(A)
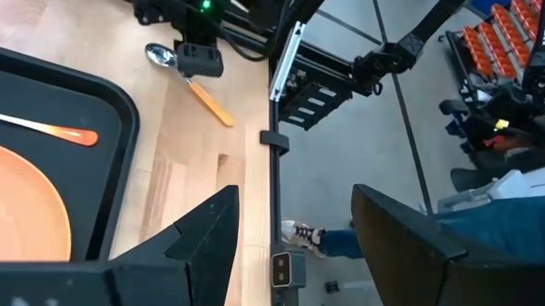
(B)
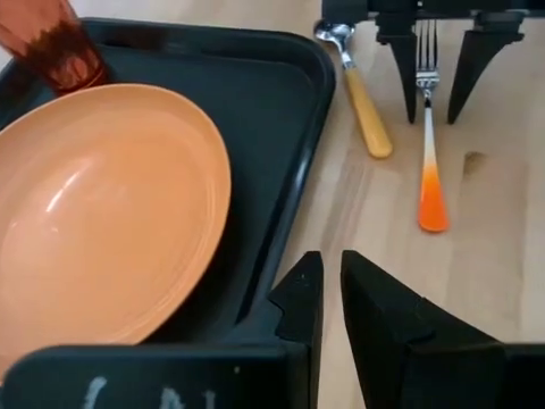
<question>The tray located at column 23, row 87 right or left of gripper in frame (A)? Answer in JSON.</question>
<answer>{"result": "left"}</answer>
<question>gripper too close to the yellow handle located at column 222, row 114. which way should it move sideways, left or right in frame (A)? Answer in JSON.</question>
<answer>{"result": "right"}</answer>
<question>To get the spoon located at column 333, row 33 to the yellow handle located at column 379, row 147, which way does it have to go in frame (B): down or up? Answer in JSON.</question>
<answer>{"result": "down"}</answer>
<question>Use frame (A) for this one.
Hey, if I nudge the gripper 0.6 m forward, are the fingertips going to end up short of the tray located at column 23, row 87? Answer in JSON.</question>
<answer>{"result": false}</answer>
